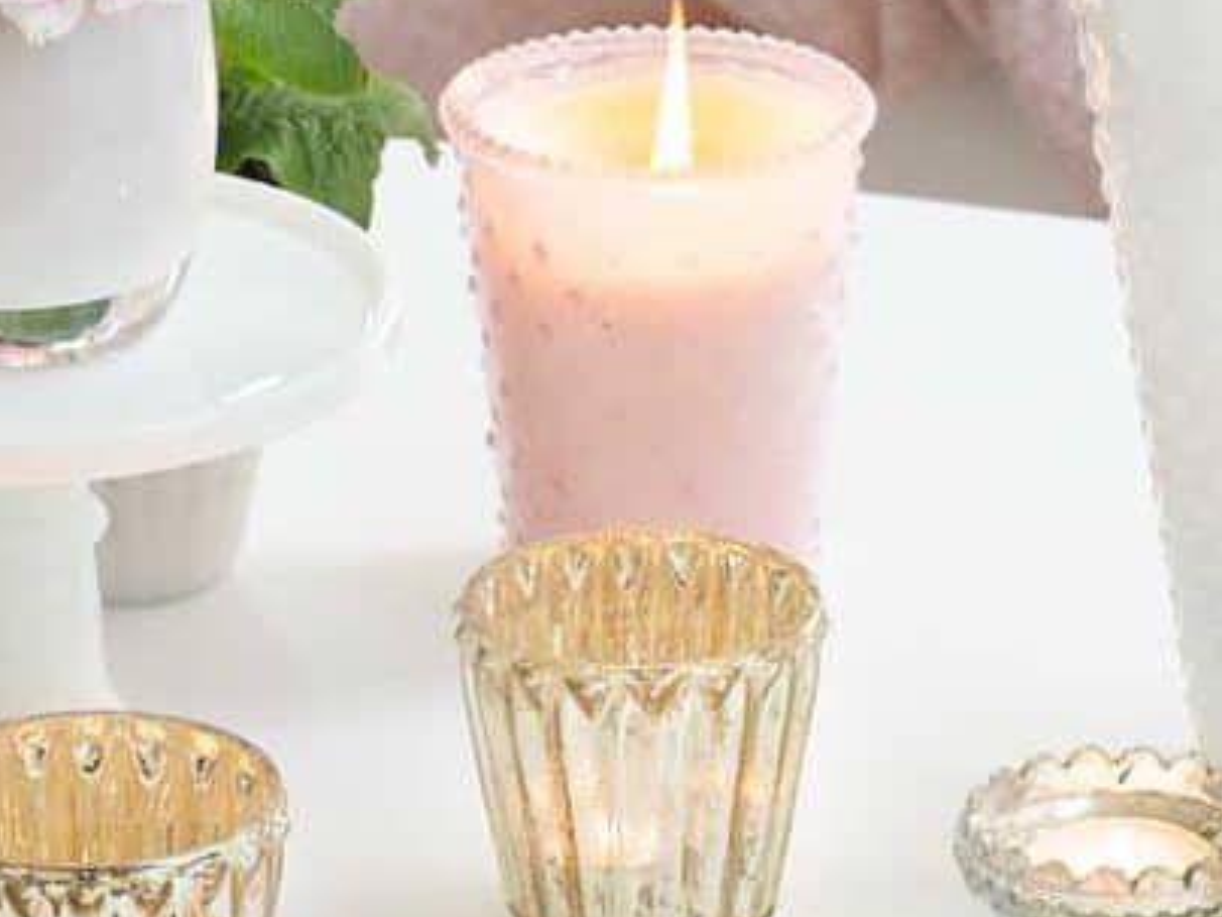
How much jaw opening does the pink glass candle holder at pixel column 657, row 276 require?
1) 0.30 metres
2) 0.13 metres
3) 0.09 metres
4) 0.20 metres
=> 3)
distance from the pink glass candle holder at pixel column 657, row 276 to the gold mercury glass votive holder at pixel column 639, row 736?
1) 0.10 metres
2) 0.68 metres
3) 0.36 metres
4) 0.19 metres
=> 4)
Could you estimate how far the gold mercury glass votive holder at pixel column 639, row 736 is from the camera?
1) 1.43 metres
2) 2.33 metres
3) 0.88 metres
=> 1)
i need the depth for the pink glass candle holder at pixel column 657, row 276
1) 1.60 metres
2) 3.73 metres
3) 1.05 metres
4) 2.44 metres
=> 1)
